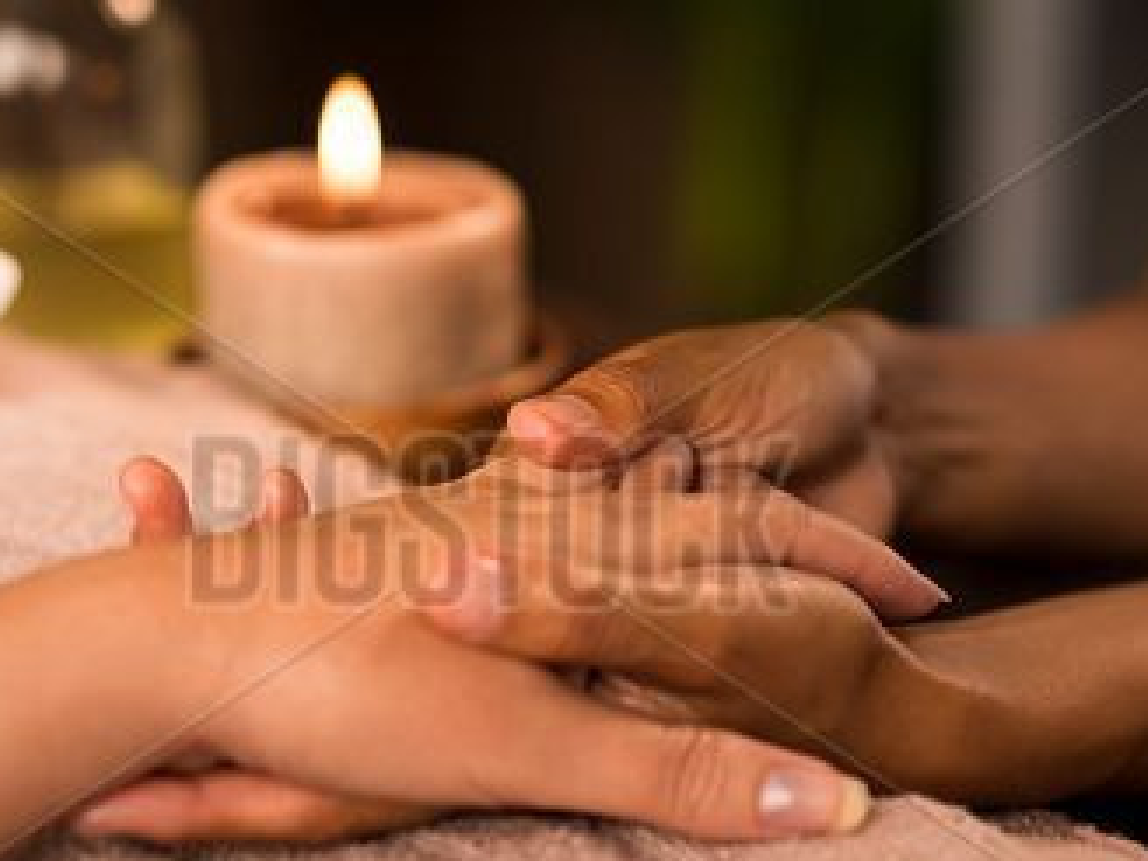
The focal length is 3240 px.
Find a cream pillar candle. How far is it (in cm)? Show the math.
Location: (362, 267)
Edge pixels: (197, 236), (526, 295)
Span in pixels = √((526 − 197)² + (295 − 236)²) = 334 px
Actual span ≈ 7.6 cm
Depth = focal length × actual span ÷ span in pixels = 3240 × 7.6 ÷ 334 = 73.7 cm
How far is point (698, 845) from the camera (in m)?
0.54
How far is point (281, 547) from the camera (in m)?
0.56
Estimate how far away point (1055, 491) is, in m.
0.70
